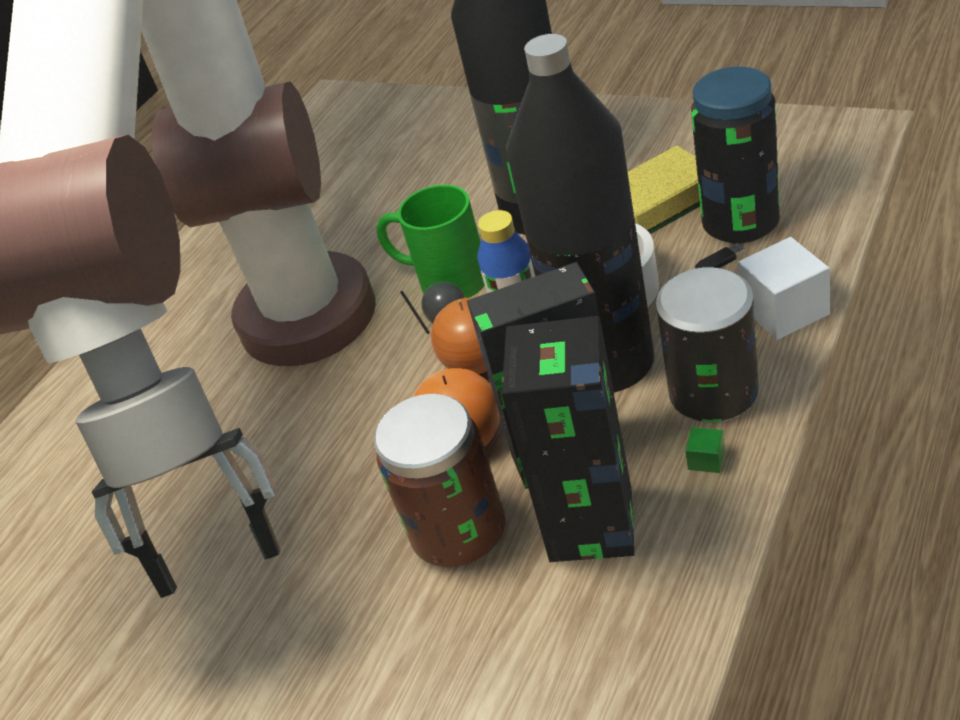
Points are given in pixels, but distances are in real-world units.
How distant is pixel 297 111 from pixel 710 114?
1.193 ft

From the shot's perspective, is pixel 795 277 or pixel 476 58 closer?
pixel 795 277

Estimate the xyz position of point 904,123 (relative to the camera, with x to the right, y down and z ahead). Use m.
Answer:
(0.437, -0.243, 1.160)

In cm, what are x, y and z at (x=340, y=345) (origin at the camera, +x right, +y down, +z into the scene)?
(-13.4, -1.4, 108.2)

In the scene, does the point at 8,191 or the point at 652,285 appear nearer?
the point at 8,191

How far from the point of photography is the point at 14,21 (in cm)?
73.4

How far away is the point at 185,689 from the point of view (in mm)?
845

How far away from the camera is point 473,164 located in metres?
1.27

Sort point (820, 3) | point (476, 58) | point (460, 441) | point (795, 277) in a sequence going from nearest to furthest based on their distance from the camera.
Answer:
point (460, 441)
point (795, 277)
point (476, 58)
point (820, 3)

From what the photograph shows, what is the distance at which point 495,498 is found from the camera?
86.0 centimetres

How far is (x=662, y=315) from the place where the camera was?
2.858 feet

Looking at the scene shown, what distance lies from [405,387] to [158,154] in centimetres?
29.6

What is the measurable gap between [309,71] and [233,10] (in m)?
2.04

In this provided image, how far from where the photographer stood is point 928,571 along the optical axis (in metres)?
1.49

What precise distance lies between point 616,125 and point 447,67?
2.00m

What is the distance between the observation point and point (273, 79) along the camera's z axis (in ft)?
9.53

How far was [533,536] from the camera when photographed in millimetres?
879
